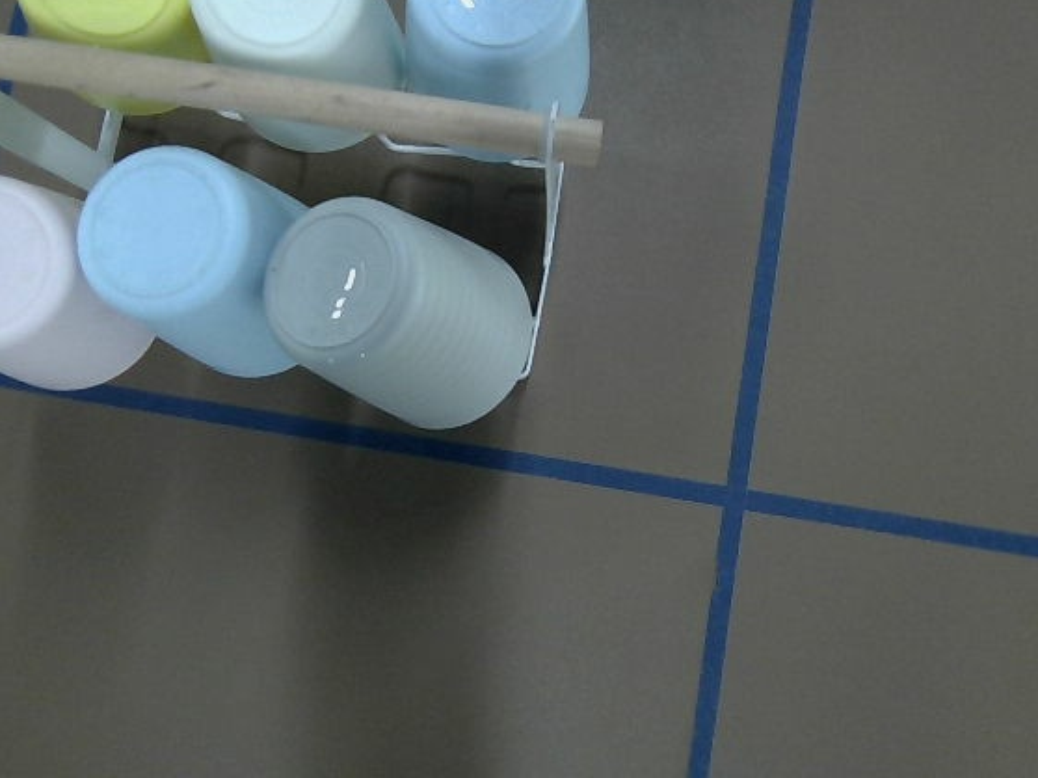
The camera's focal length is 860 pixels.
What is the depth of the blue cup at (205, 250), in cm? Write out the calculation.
True size: about 5.9 cm
Edge pixels: (162, 338), (244, 173)
Size in pixels = sqrt((244 - 162)^2 + (338 - 173)^2) = 184 px
Depth = focal length * true size / size in pixels = 860 * 5.9 / 184 = 27.6 cm
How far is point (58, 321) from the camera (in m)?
0.272
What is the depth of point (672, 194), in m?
0.426
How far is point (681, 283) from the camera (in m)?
0.420
